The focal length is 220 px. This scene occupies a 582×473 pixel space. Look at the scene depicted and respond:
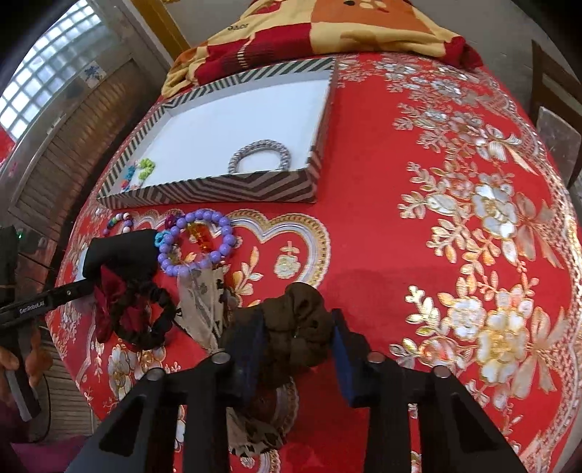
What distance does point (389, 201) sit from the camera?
148 mm

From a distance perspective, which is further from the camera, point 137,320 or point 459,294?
point 137,320

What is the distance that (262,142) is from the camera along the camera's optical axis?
19.1 cm

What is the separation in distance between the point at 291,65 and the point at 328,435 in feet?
1.291

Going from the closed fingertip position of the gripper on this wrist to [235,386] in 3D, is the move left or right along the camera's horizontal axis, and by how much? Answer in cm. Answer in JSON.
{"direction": "left", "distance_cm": 2.1}

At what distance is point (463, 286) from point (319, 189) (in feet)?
0.415

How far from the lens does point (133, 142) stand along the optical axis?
0.908ft

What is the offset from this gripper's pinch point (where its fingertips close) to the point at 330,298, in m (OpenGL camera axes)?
(0.022, 0.012, -0.007)

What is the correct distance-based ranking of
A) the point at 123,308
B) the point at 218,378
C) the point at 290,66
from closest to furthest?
the point at 218,378, the point at 123,308, the point at 290,66

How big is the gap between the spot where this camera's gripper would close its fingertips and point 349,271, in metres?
0.045

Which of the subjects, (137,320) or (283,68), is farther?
(283,68)

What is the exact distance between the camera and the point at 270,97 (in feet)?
0.808

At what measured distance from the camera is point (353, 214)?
0.499 feet

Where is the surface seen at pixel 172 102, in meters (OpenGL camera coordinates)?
(-0.225, 0.292, -0.299)

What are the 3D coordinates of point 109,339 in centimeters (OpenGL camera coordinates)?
(-20.6, -9.2, -17.7)

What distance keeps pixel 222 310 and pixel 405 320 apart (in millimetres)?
113

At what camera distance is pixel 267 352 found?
104mm

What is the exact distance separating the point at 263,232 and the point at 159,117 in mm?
369

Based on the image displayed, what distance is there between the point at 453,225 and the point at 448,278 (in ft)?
0.132

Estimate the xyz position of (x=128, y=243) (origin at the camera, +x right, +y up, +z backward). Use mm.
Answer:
(-160, 14, -176)

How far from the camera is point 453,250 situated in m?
0.123

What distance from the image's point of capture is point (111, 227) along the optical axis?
0.804 feet

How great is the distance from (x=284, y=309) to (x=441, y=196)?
0.139 meters

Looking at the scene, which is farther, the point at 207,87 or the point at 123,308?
the point at 207,87

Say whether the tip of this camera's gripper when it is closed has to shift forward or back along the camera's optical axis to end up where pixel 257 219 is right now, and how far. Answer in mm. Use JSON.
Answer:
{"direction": "forward", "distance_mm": 44}

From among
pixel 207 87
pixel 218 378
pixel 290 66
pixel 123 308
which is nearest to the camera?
pixel 218 378

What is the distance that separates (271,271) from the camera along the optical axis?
15.4 centimetres
